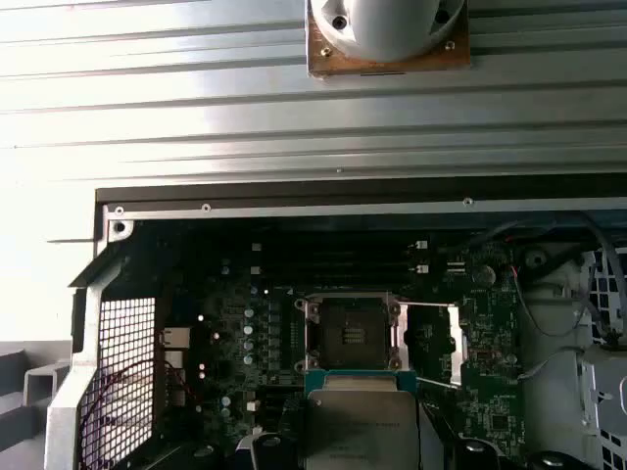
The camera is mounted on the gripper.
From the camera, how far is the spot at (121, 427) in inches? Looks like 10.8in.
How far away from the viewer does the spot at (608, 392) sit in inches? Depth: 9.7in.
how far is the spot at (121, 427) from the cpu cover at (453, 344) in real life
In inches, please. approx 10.5in
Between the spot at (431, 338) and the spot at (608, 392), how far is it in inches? Roughly 4.9in.
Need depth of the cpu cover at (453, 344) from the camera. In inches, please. It's roughly 13.1in from the lens.
